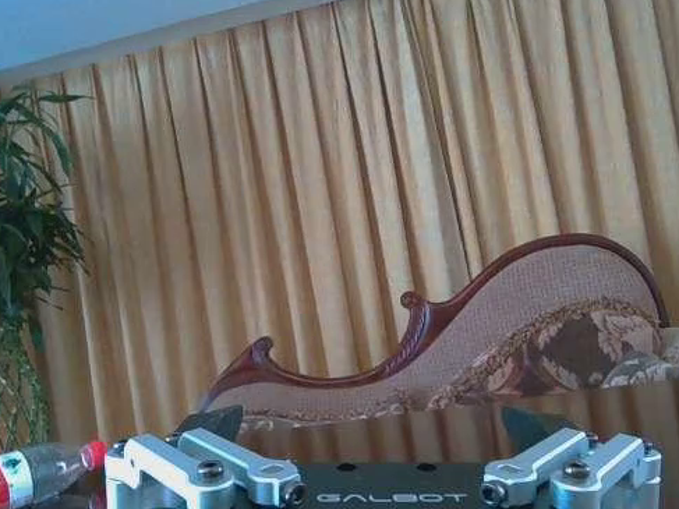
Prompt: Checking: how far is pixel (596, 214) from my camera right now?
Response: 236 centimetres.

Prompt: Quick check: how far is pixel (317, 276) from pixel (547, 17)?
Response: 153 centimetres.

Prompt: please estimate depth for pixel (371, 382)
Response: 188 centimetres.

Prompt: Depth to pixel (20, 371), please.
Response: 205 centimetres.

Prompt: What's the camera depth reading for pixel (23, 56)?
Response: 249 centimetres.

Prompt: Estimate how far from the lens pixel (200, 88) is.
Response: 267 centimetres.

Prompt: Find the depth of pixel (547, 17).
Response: 244 centimetres.

